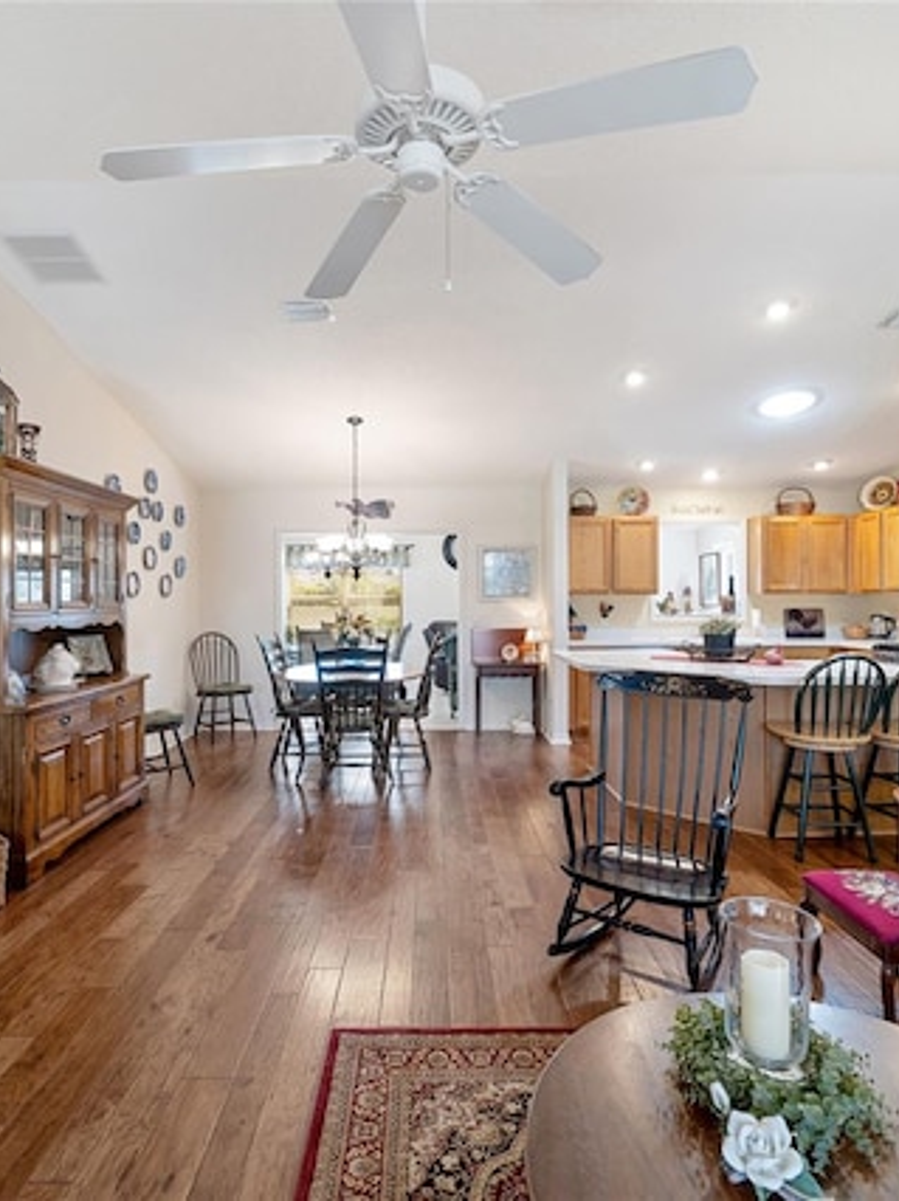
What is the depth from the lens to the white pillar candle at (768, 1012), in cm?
116.7
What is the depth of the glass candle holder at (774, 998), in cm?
118.8
